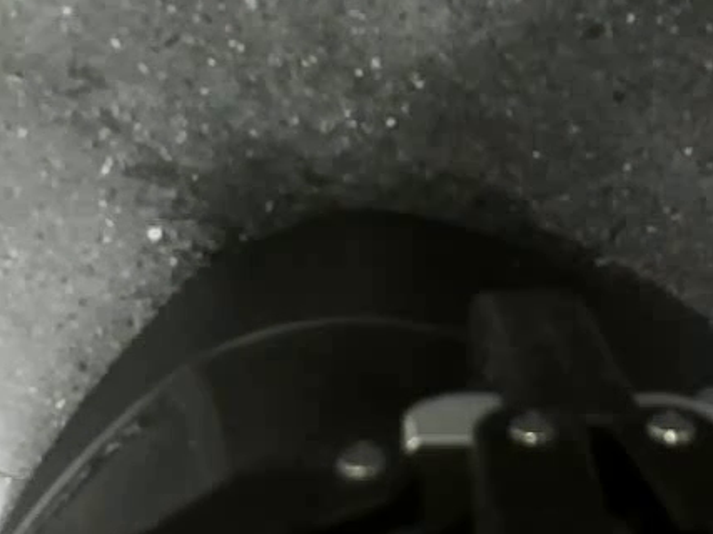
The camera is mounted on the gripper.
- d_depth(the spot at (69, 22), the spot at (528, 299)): 4.8 centimeters
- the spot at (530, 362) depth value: 14.7 centimeters
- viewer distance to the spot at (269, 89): 22.1 centimeters
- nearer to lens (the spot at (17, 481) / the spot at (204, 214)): the spot at (204, 214)
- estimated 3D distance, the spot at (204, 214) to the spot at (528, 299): 9.1 centimeters
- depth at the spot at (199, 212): 23.8 centimeters
